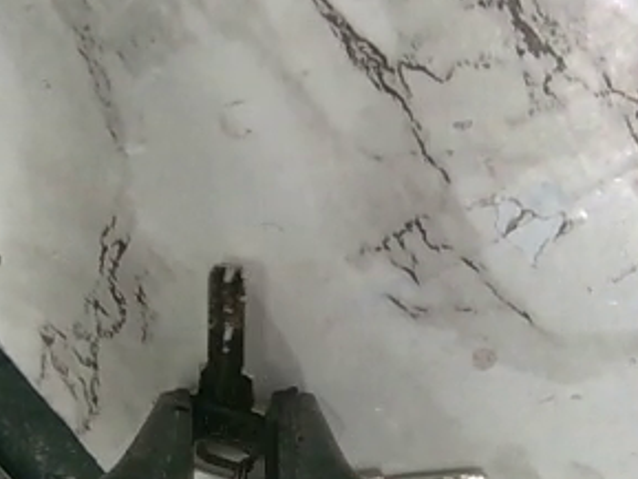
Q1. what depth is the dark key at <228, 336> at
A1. about 0.144 m

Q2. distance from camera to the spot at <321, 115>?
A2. about 0.132 m

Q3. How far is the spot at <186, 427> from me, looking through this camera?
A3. about 0.124 m

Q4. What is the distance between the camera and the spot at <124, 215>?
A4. about 0.138 m

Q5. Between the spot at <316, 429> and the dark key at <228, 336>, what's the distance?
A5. about 0.029 m

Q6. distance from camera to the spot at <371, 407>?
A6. about 0.150 m

